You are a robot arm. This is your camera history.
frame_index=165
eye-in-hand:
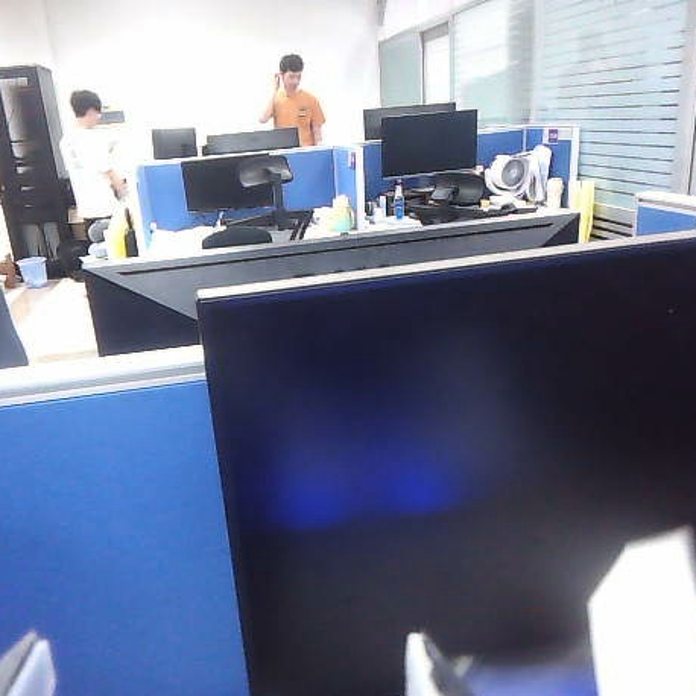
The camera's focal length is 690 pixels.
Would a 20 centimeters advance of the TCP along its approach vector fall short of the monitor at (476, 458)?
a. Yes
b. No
a
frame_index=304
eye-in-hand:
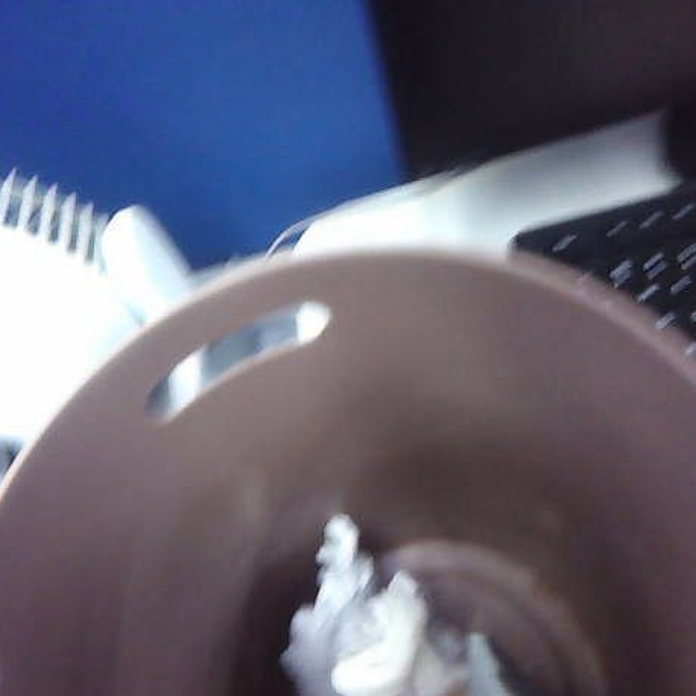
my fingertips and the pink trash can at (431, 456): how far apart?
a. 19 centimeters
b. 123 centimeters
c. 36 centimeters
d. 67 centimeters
a
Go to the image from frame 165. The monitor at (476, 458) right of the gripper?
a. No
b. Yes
b
